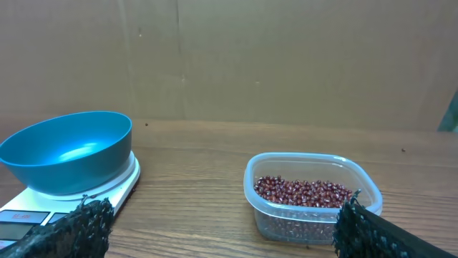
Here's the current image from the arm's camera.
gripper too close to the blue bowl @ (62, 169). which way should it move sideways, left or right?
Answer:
right
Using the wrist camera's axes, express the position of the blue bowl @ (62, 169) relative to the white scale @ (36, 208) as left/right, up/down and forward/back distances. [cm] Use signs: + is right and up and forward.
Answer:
(6.0, 5.9, -3.4)
